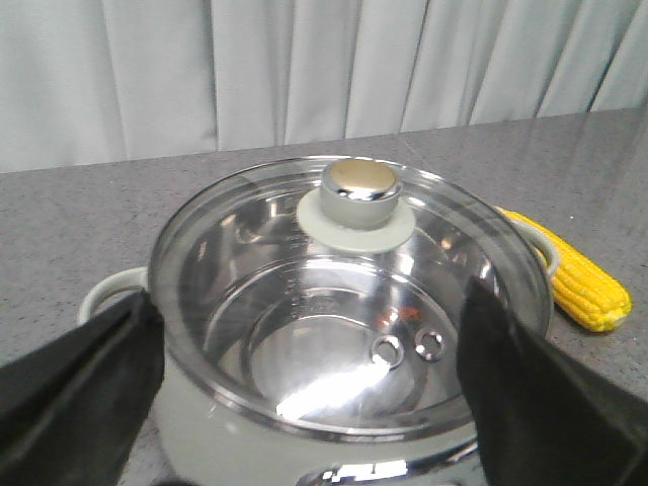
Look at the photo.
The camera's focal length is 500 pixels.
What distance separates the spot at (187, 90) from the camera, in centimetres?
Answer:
61 centimetres
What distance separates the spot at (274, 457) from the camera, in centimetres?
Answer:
22 centimetres
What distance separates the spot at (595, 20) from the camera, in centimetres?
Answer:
77 centimetres
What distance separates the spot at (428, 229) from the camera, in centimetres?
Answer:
38 centimetres
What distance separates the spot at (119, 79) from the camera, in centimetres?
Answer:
58 centimetres
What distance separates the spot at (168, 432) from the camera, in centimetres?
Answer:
28 centimetres
